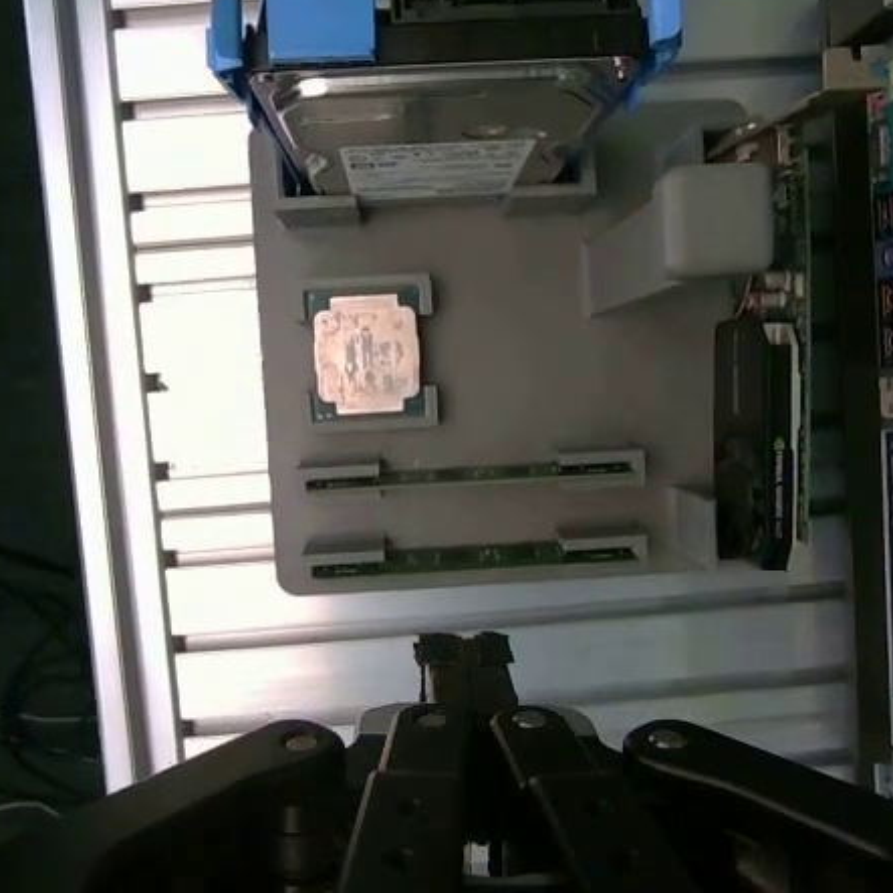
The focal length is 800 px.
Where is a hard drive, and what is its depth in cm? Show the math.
Position in the image: (444, 91)
Edge pixels: (233, 91), (644, 83)
Size in the image = sqrt((644 - 233)**2 + (91 - 83)**2) = 411 px
Physical size ~ 11.1 cm
Distance from the camera = focal length * physical size / size in the image = 800 * 11.1 / 411 = 21.6 cm
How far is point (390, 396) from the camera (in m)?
0.334
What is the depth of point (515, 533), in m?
0.351
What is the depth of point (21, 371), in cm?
113.3
